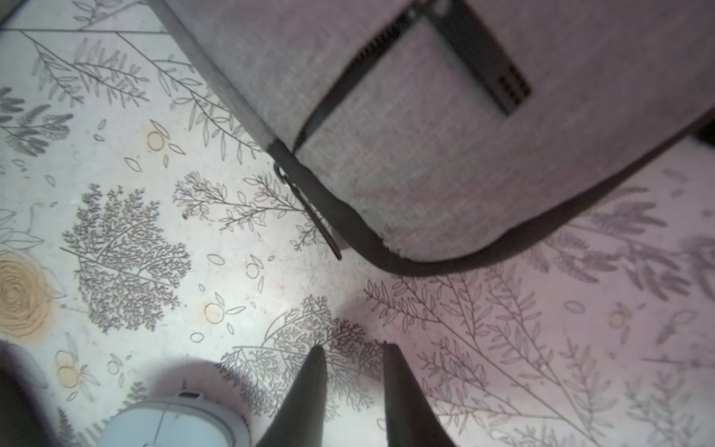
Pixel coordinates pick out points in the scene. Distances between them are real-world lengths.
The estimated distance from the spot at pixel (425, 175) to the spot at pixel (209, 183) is 9 cm.
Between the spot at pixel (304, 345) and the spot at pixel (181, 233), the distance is 7 cm.
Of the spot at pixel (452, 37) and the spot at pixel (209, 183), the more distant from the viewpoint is the spot at pixel (209, 183).
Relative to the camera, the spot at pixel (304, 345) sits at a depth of 11 cm.
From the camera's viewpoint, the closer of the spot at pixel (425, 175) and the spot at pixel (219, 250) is the spot at pixel (425, 175).
